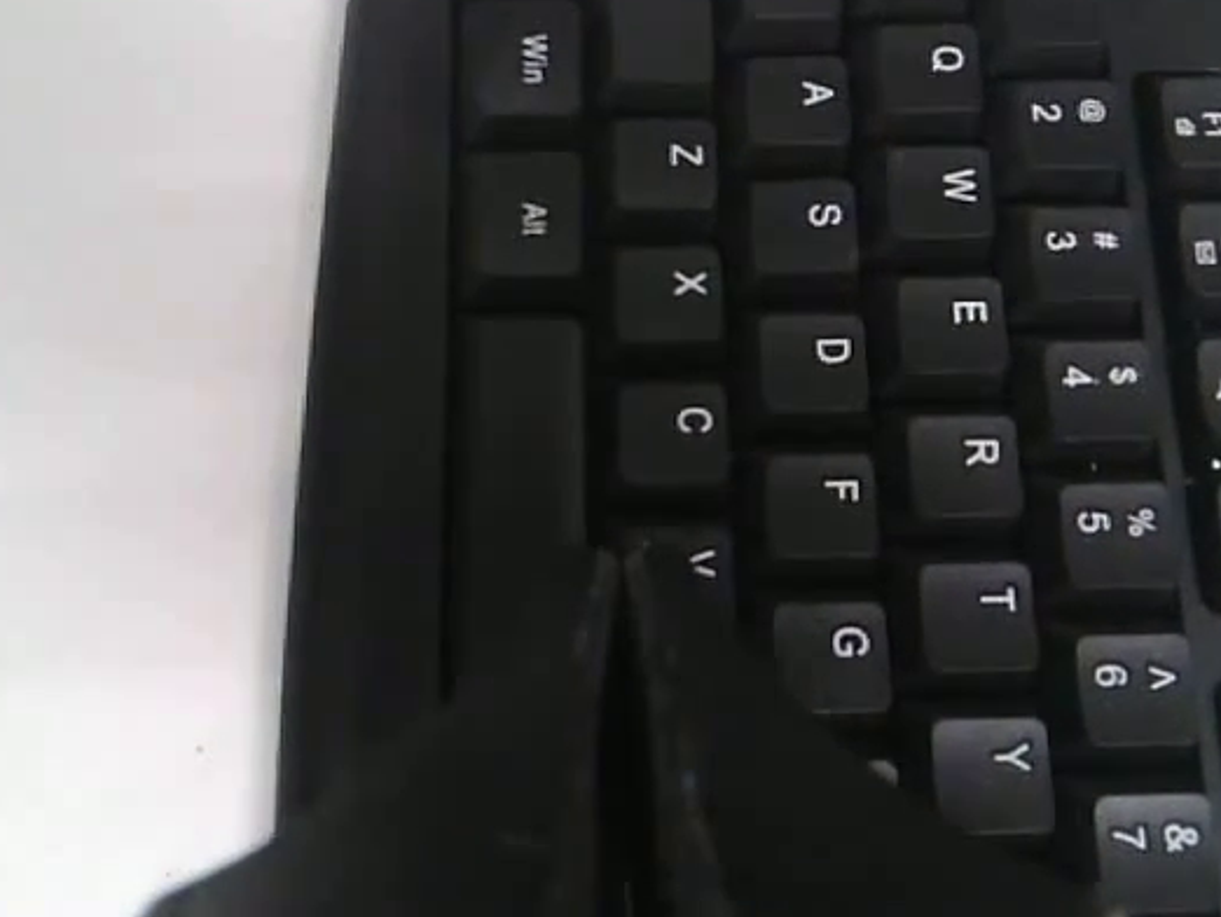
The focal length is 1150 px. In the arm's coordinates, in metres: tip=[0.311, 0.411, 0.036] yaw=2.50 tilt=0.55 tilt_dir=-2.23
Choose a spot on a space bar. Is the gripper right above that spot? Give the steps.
Space bar: pixel (525, 485)
Where the gripper would land: (609, 675)
Offset right in the image ≈ -0.011 m
Offset up in the image ≈ 0.023 m
Image right, in the arm's axes = (cos(yaw), sin(yaw)) = (cos(2.50), sin(2.50)) = (-0.801, 0.598)
Image up, in the arm's axes = (-sin(yaw), cos(yaw)) = (-0.598, -0.801)
Move = offset right × image right + offset up × image up = -0.011 × (-0.801, 0.598) + 0.023 × (-0.598, -0.801) = (-0.005, -0.025) m
Target = tip + move = (0.311, 0.411) + (-0.005, -0.025) = (0.306, 0.386) m
Length of the move = √((-0.005)² + (-0.025)²) = 0.025 m
Lined up (within 0.02 m)? 0.025 ≥ 0.02, so no
